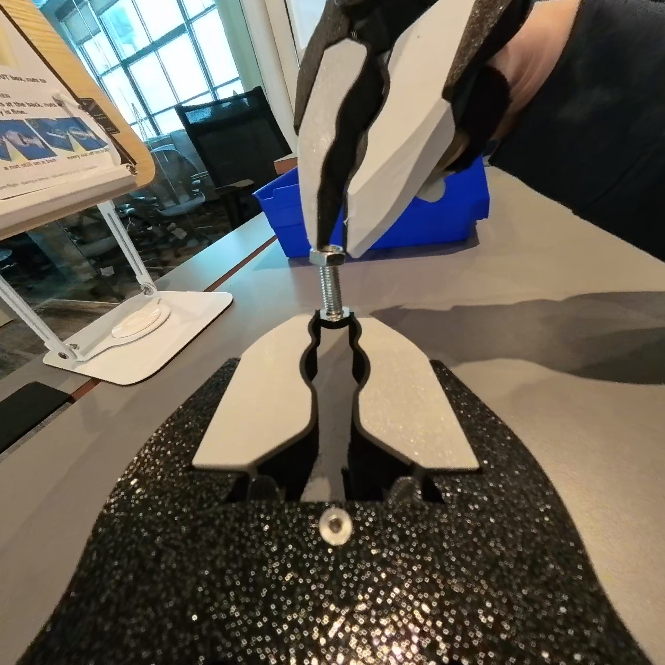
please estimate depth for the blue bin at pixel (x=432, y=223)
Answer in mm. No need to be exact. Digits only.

349

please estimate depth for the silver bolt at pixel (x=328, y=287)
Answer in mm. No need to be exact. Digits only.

116

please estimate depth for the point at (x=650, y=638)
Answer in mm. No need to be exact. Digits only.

97

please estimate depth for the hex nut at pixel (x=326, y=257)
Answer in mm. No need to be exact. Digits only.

108

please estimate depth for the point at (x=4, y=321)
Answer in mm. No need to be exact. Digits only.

2623

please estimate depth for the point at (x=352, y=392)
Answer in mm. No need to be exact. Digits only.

211

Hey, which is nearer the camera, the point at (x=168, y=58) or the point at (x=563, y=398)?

point at (x=563, y=398)

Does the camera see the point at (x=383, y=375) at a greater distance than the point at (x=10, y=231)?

Nope.

